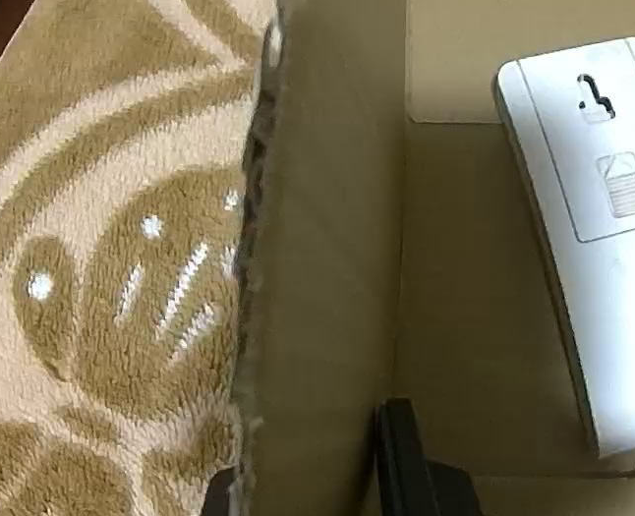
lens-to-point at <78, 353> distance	8.0 in
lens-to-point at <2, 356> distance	8.3 in
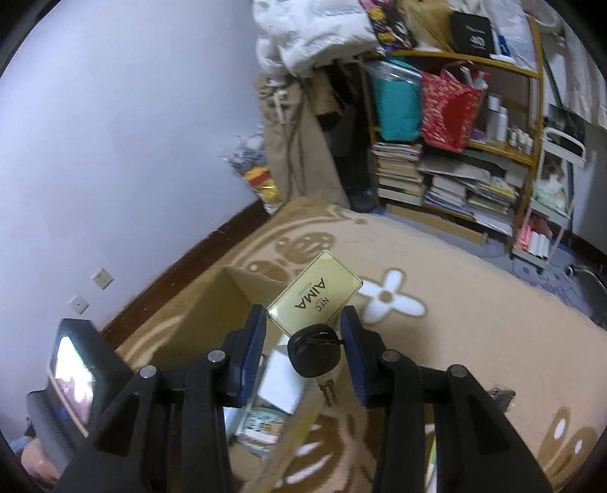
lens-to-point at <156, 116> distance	29.0 in
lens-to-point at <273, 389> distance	8.2 in
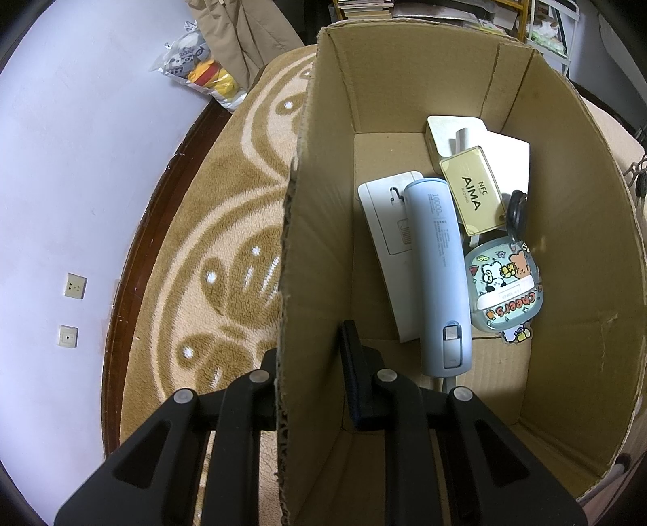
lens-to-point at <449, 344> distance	4.3 in
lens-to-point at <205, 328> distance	8.1 in
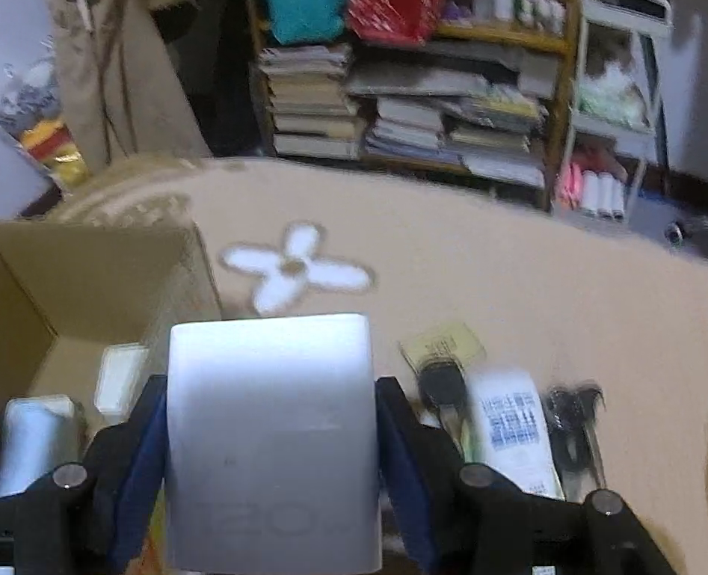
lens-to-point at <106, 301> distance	9.5 in
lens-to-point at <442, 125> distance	39.0 in
